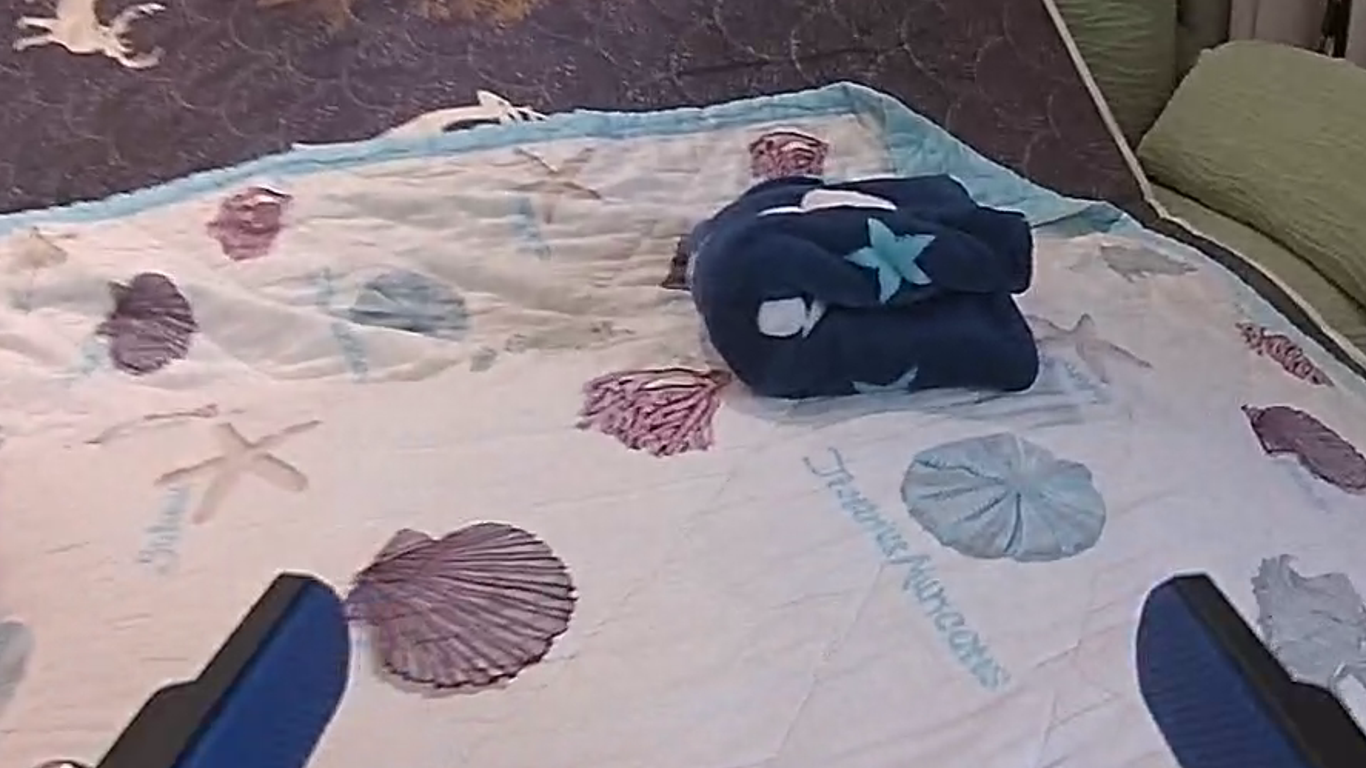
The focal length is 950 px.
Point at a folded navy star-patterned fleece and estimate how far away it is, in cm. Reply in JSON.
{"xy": [872, 305], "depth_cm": 53.6}
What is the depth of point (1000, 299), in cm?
55.2
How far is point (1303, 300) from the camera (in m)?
0.85
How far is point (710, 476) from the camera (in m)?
0.48
